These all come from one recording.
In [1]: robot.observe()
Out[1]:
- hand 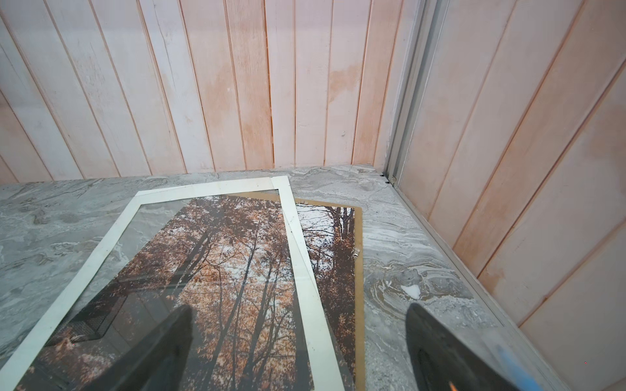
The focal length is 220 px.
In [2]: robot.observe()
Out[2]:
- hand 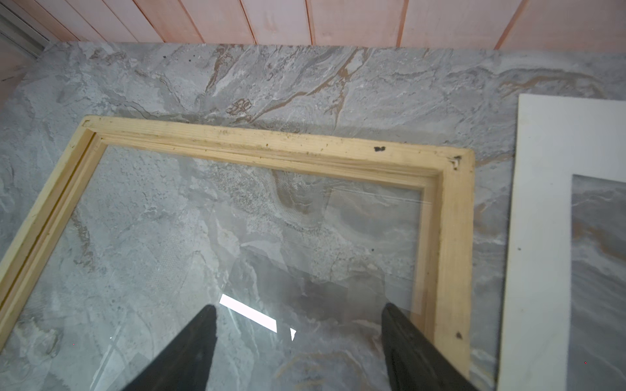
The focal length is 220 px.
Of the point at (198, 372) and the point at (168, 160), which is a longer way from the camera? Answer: The point at (168, 160)
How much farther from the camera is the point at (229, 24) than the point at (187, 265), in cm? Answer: About 6.0 cm
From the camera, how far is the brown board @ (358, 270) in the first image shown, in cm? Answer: About 28.4 cm
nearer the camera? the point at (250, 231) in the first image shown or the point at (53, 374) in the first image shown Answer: The point at (53, 374) in the first image shown
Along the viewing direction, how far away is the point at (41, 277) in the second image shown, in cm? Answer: About 19.4 cm
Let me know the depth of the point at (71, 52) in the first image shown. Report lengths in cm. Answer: About 38.4 cm
